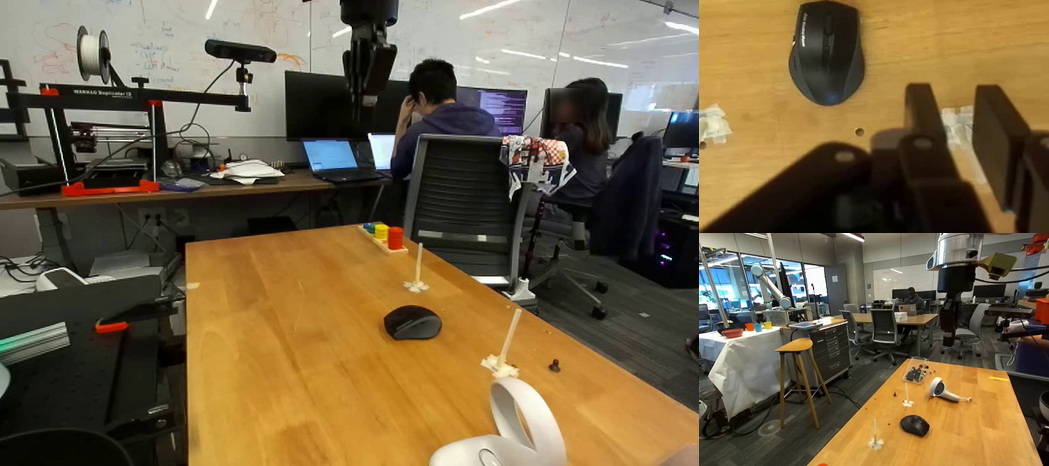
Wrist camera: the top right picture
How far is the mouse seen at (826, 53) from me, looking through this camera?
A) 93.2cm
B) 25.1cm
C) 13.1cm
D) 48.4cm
D
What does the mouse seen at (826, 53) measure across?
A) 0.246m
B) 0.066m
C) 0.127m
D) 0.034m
B
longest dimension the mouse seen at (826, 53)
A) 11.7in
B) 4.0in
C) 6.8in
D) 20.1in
B
